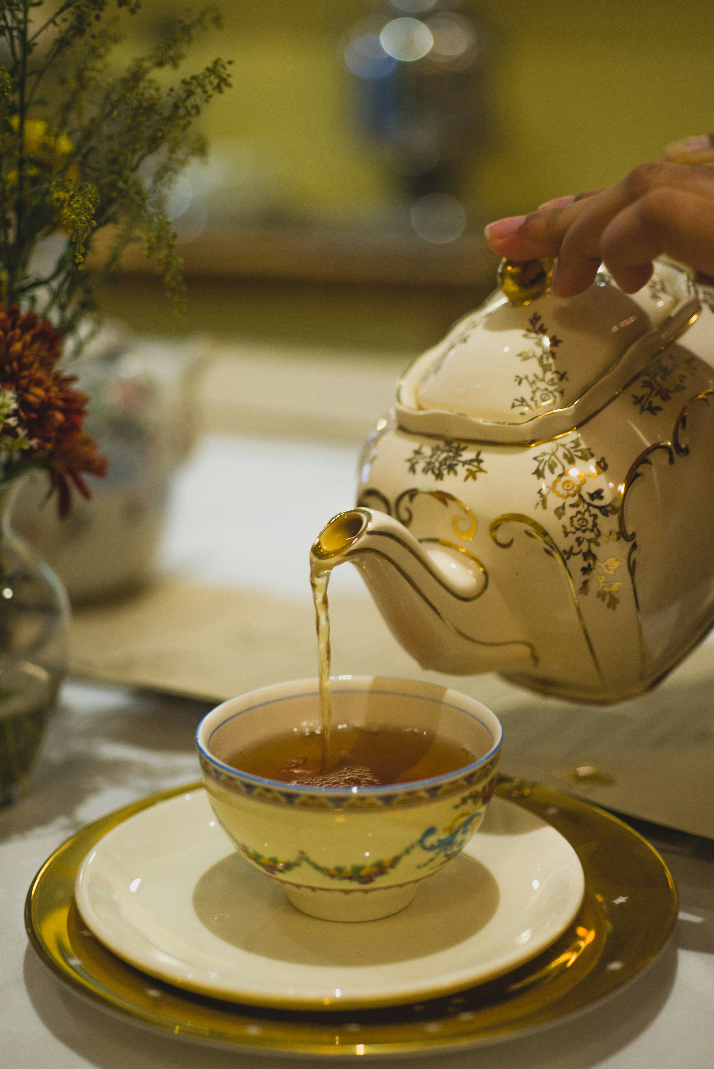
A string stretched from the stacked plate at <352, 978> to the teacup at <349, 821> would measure 4 cm.
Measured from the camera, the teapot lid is 54 cm away.
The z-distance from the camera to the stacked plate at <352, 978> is 44 cm.
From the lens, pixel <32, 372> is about 54 cm away.
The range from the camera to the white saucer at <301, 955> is 46 cm.
